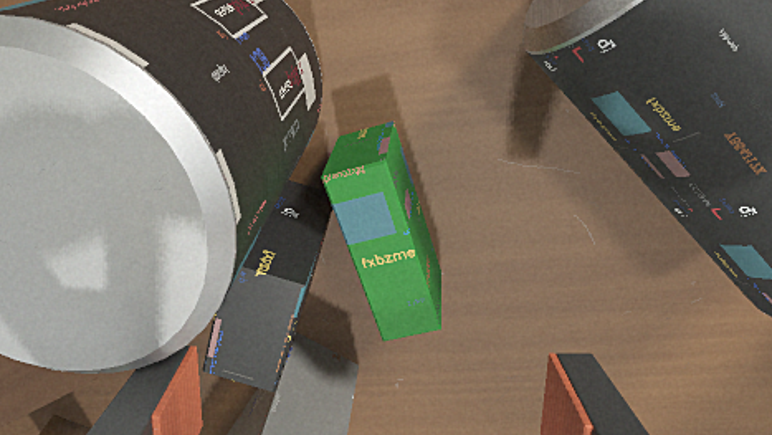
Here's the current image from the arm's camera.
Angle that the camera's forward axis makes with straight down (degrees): 26
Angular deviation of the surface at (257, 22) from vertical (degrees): 0
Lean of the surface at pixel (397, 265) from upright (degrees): 90
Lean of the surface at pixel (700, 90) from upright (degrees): 65
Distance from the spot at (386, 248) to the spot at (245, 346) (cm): 5
